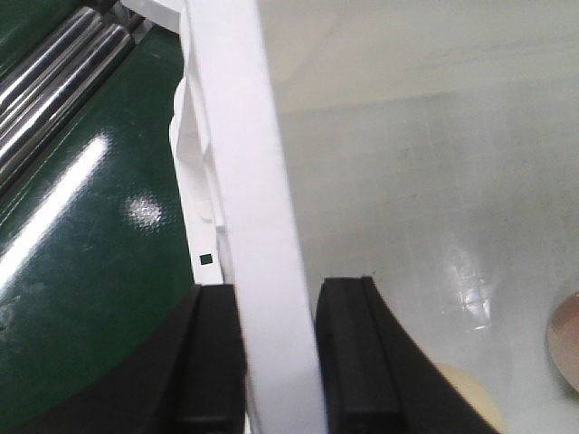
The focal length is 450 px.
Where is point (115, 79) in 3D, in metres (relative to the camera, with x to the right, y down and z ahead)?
(-0.163, -0.122, 0.458)

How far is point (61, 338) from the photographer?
0.357m

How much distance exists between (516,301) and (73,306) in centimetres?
34.8

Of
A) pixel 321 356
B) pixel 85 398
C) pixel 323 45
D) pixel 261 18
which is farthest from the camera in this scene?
pixel 323 45

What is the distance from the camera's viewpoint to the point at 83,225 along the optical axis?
39.4 cm

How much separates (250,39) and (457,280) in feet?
0.969

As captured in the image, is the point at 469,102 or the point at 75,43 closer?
the point at 469,102

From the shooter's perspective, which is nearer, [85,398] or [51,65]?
[85,398]

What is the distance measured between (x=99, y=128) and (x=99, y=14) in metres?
0.141

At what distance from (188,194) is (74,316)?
0.154 meters

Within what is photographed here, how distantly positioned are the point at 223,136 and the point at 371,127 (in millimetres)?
268

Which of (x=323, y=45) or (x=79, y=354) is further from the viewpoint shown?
(x=79, y=354)

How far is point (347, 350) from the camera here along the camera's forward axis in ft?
0.260

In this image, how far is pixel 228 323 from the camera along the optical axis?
9.1 cm

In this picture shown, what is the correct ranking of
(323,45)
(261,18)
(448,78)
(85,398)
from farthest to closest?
1. (448,78)
2. (323,45)
3. (261,18)
4. (85,398)

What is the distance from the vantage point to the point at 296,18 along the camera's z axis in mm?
196

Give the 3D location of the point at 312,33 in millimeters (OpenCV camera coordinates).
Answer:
(17, -79, 213)

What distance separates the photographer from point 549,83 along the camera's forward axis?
365 mm

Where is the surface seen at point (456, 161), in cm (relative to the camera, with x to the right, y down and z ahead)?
(14.1, -3.0, 35.1)

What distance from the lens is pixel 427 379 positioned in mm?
73

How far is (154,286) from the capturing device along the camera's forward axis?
0.384 m

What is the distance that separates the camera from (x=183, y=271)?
39.3 cm

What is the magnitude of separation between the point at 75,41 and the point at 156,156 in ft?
0.524
